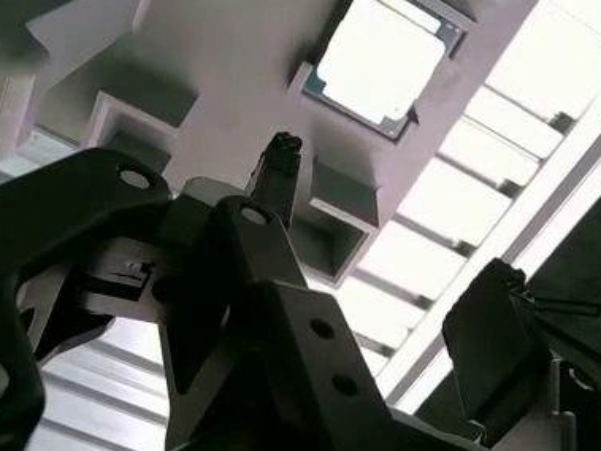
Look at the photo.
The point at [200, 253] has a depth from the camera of 10.9 cm.
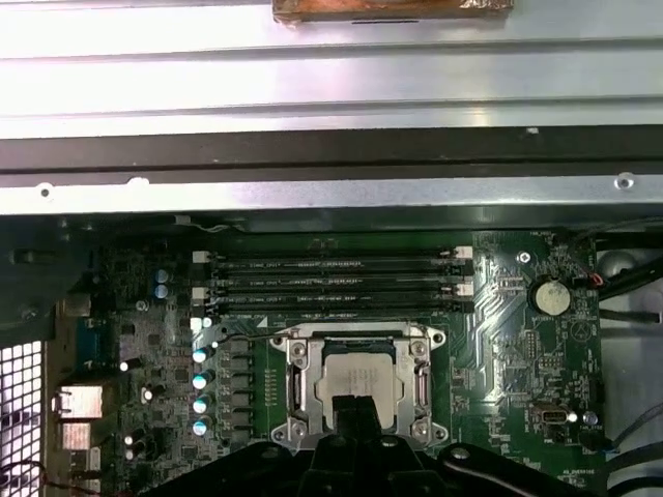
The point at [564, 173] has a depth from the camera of 9.5 cm.
